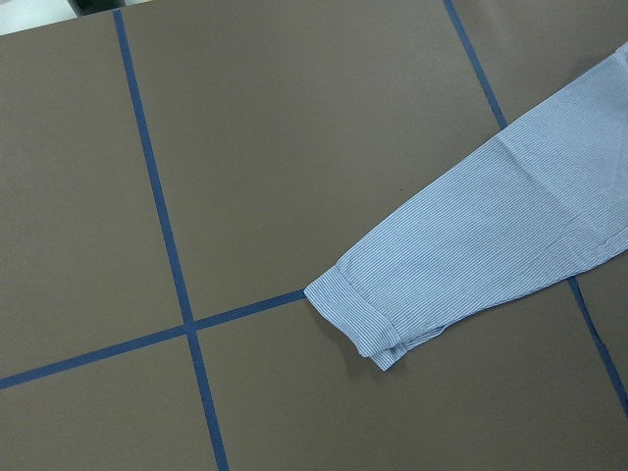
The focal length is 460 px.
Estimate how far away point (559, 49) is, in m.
0.56
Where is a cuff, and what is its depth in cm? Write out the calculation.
Pixel: (335, 298)
Edge pixels: (317, 278), (396, 359)
Span in pixels = √((396 − 317)² + (359 − 278)²) = 113 px
Actual span ≈ 11.3 cm
Depth = focal length × actual span ÷ span in pixels = 460 × 11.3 ÷ 113 = 46.0 cm
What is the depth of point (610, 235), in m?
0.50
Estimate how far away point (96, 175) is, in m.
0.50
